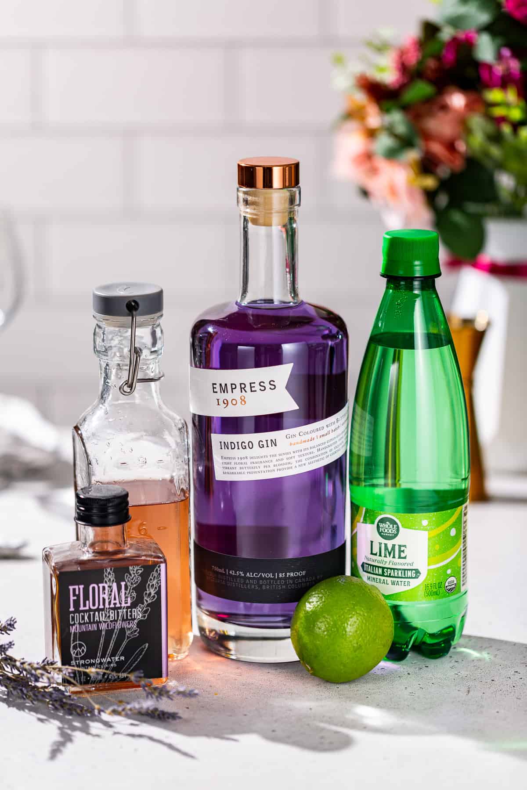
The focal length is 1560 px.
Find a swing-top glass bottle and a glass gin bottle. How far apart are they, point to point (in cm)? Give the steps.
Swing-top glass bottle: pixel (139, 438), depth: about 83.7 cm
Glass gin bottle: pixel (265, 434), depth: about 81.3 cm
Gap in the image plane: about 6.8 cm
Depth gap = 83.7 - 81.3 = 2.4 cm
Straight-line distance = sqrt(gap in the image plane^2 + depth gap^2) = sqrt(6.8^2 + 2.4^2) = 7.2 cm
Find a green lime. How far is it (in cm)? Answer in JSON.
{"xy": [341, 629], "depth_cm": 79.7}
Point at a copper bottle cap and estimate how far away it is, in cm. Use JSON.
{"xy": [268, 173], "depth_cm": 80.0}
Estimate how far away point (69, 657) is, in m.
0.791
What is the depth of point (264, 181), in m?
0.803
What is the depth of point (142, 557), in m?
0.792
